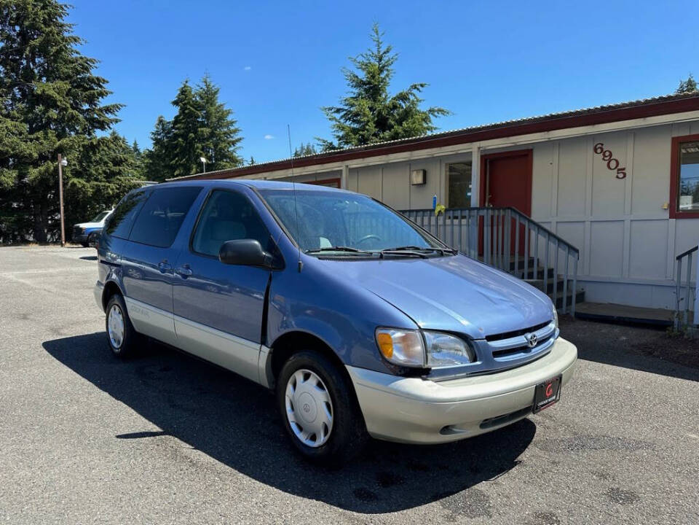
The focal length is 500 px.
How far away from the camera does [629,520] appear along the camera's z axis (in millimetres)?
2365

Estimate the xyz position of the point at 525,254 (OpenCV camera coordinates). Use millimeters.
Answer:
(2636, -126, 7512)

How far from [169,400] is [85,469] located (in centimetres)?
104

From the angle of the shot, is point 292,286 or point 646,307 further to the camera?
point 646,307

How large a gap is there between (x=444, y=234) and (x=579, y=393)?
15.3 feet

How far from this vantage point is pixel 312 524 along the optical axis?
229 centimetres

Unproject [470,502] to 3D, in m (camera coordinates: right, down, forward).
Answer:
(0.60, 1.19, 2.50)

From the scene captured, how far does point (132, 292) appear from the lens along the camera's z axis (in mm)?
4422

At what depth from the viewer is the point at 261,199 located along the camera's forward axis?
11.3 ft

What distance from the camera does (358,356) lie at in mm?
2514

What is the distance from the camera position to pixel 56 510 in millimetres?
2365

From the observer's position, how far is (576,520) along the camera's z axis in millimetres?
2352

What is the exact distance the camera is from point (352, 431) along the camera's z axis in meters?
2.63

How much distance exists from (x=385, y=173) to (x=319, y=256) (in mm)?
8774

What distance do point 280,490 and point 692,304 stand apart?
674 centimetres

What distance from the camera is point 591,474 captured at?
2.79m

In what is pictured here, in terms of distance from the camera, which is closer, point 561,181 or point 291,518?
point 291,518

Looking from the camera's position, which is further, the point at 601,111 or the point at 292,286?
the point at 601,111

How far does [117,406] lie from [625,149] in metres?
7.77

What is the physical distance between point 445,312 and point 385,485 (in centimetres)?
97

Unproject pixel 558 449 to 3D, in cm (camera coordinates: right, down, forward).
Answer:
(128, 115, 308)

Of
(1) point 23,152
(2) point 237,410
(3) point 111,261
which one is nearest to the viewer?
(2) point 237,410

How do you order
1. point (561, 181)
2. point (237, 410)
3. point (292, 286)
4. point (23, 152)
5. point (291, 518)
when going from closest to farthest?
point (291, 518), point (292, 286), point (237, 410), point (561, 181), point (23, 152)
